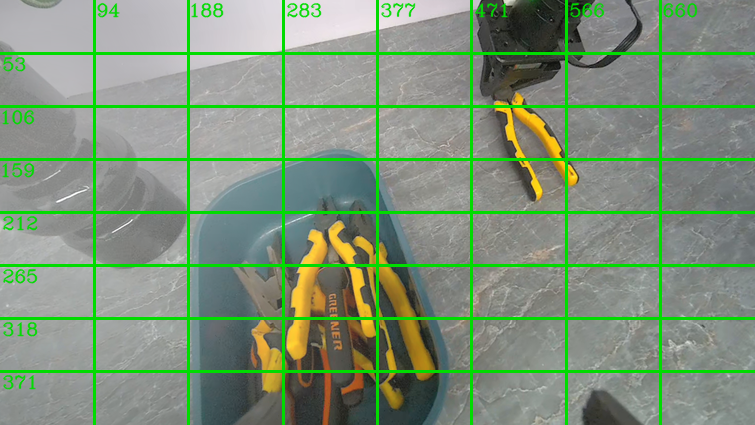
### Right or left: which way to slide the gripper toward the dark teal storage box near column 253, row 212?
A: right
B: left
B

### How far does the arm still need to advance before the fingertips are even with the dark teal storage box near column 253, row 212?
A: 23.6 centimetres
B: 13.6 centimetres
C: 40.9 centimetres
A

